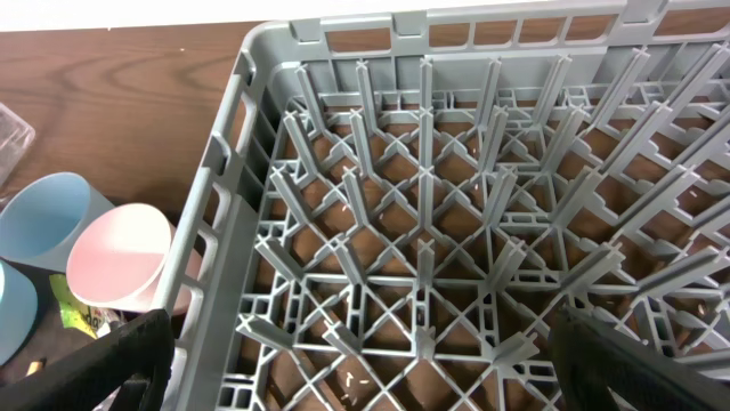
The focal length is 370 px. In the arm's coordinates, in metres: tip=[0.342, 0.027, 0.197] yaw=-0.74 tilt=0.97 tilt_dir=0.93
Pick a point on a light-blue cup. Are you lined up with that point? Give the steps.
Light-blue cup: pixel (47, 216)
Going straight down, the gripper lands at: (401, 392)
Error right in the image ≈ -0.287 m
Error up in the image ≈ 0.129 m
Image right, in the arm's axes = (cos(yaw), sin(yaw)) = (cos(-0.74), sin(-0.74)) = (0.738, -0.674)
Image up, in the arm's axes = (-sin(yaw), cos(yaw)) = (0.674, 0.738)
Move = error right × image right + error up × image up = -0.287 × (0.738, -0.674) + 0.129 × (0.674, 0.738) = (-0.125, 0.289) m
New position = tip + move = (0.342, 0.027) + (-0.125, 0.289) = (0.217, 0.316) m
Distance to move = √((-0.125)² + 0.289²) = 0.315 m
Lined up (within 0.02 m)? 0.315 ≥ 0.02, so no
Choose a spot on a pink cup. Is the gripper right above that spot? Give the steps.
Pink cup: pixel (120, 250)
Going straight down, the gripper lands at: (401, 392)
Error right in the image ≈ -0.191 m
Error up in the image ≈ 0.086 m
Image right, in the arm's axes = (cos(yaw), sin(yaw)) = (cos(-0.74), sin(-0.74)) = (0.738, -0.674)
Image up, in the arm's axes = (-sin(yaw), cos(yaw)) = (0.674, 0.738)
Move = error right × image right + error up × image up = -0.191 × (0.738, -0.674) + 0.086 × (0.674, 0.738) = (-0.083, 0.192) m
New position = tip + move = (0.342, 0.027) + (-0.083, 0.192) = (0.259, 0.219) m
Distance to move = √((-0.083)² + 0.192²) = 0.209 m
Lined up (within 0.02 m)? 0.209 ≥ 0.02, so no
